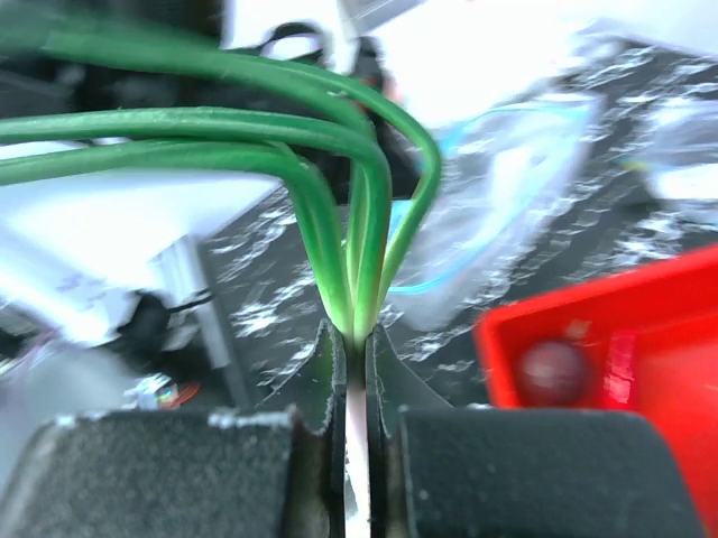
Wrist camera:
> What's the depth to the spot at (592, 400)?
38 centimeters
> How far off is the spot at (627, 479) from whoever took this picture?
3 centimeters
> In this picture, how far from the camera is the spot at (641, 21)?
60 centimeters
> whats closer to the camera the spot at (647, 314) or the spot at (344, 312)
the spot at (344, 312)
